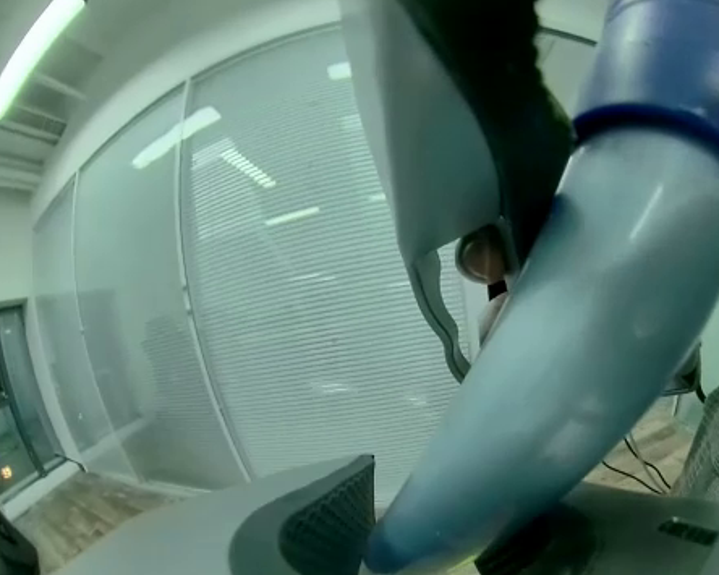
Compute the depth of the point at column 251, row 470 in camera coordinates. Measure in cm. 105.2 centimetres
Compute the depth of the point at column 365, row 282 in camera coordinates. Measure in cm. 94.7 centimetres
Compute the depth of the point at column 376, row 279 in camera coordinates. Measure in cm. 93.9 centimetres
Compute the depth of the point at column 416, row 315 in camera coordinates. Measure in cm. 90.5 centimetres
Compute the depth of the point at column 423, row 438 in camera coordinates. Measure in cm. 88.6 centimetres
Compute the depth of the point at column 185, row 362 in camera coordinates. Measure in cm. 110.6 centimetres
